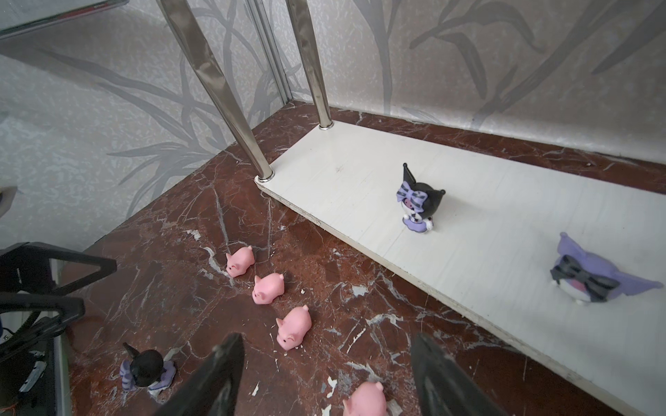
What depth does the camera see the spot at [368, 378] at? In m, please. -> ~0.243 m.
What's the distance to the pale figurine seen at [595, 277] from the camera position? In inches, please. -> ~6.4 in.
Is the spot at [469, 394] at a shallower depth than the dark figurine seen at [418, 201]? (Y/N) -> Y.
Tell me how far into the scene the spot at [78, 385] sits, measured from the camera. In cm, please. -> ~32.0 cm.
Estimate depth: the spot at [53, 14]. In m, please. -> ~0.380 m.
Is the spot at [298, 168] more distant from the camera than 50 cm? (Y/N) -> N.
